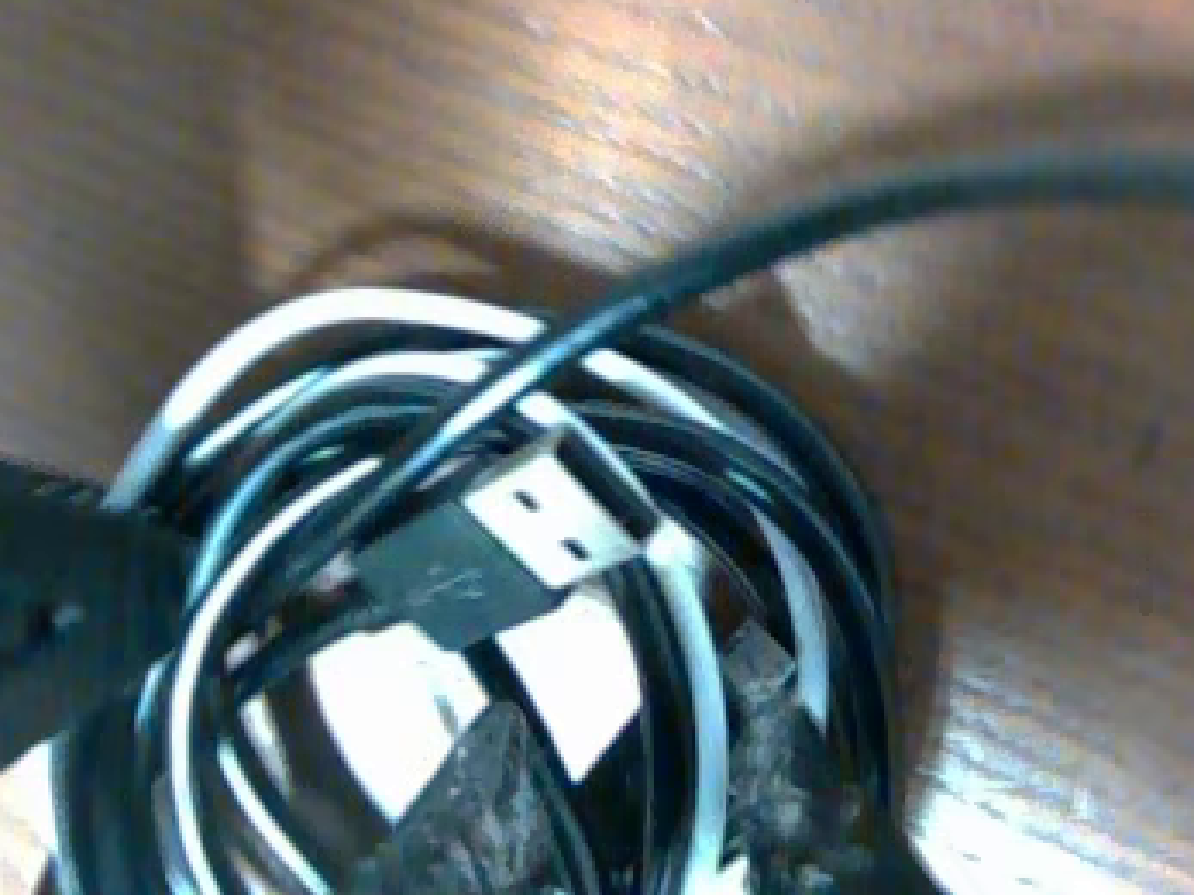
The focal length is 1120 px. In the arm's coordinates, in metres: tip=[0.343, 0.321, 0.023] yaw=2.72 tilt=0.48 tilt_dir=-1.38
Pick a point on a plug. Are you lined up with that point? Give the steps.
Plug: at (545, 521)
Where the gripper would land: (666, 745)
Gap right in the image ≈ -0.010 m
Gap up in the image ≈ 0.024 m
Image right, in the arm's axes = (cos(yaw), sin(yaw)) = (cos(2.72), sin(2.72)) = (-0.912, 0.409)
Image up, in the arm's axes = (-sin(yaw), cos(yaw)) = (-0.409, -0.912)
Move = gap right × image right + gap up × image up = -0.010 × (-0.912, 0.409) + 0.024 × (-0.409, -0.912) = (-0.001, -0.026) m
New position = tip + move = (0.343, 0.321) + (-0.001, -0.026) = (0.342, 0.295) m
Length of the move = √((-0.001)² + (-0.026)²) = 0.026 m
Lined up (within 0.02 m)? 0.026 ≥ 0.02, so no
